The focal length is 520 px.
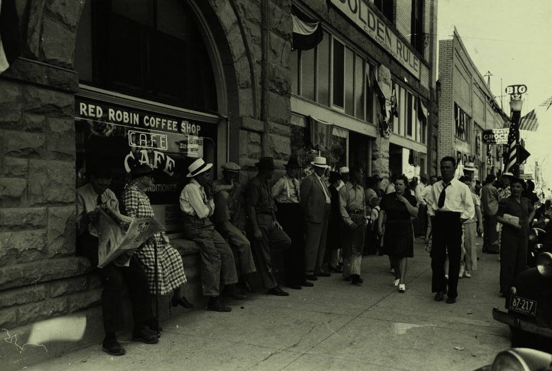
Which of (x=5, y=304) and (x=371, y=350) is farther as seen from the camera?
(x=371, y=350)

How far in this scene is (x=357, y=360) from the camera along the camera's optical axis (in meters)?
4.95

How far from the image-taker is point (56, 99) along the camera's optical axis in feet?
16.4

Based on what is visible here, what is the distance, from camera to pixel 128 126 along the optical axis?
6.54 metres

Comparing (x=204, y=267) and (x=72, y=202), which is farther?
(x=204, y=267)

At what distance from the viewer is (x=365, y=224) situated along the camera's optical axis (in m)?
9.02

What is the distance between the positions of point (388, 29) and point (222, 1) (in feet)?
31.2

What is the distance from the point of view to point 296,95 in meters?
10.4

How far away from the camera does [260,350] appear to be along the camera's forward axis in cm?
526

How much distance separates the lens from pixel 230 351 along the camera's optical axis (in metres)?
5.22

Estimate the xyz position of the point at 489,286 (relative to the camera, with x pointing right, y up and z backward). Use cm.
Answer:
(362, -170, -875)

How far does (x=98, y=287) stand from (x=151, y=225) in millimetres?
860

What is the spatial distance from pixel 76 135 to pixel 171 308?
7.88ft

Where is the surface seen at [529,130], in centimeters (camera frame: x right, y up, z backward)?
(1063, 231, -2169)

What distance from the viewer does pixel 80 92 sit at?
5844 mm

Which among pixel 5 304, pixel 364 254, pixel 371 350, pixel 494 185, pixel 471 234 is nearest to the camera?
pixel 5 304

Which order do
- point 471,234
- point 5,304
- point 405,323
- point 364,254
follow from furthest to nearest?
point 364,254
point 471,234
point 405,323
point 5,304

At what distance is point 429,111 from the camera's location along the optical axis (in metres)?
21.6

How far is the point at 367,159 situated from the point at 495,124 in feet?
124

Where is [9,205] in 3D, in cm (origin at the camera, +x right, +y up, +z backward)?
(-239, -18, -462)

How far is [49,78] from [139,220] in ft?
5.22

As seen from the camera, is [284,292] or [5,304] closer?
[5,304]

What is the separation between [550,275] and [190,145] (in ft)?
16.3
